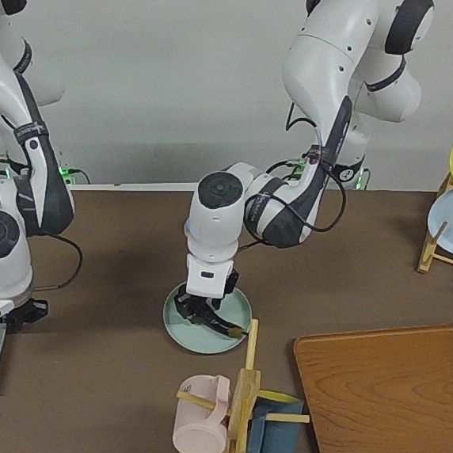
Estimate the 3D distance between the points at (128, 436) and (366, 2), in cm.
80.9
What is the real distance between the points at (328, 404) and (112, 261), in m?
0.550
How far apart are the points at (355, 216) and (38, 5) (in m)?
1.112
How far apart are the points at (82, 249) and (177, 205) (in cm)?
26.2
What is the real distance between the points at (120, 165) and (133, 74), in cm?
39.4
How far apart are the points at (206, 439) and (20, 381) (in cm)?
43.0
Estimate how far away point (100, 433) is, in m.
0.882
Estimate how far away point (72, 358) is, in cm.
96.7
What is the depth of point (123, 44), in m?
1.557
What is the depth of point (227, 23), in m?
1.510
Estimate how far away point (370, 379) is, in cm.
94.5
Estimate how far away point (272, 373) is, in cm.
95.5
